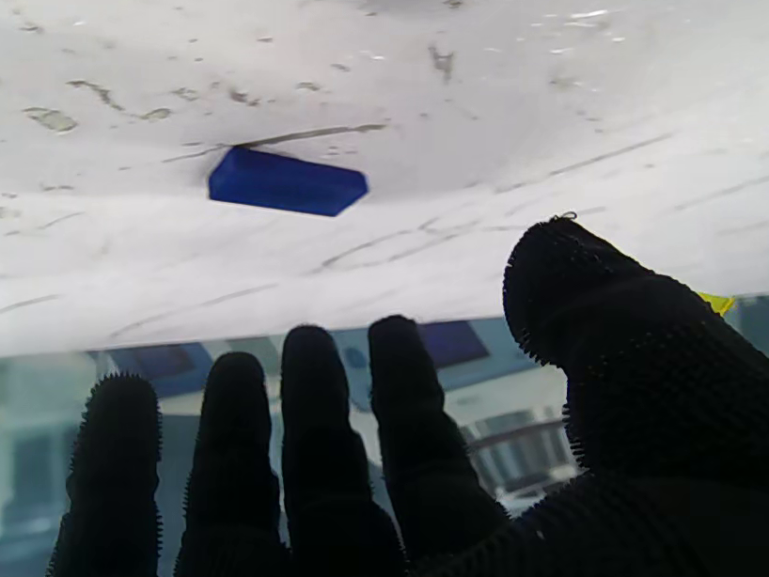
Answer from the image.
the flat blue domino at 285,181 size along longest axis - 4.4 cm.
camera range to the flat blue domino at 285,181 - 14.1 cm.
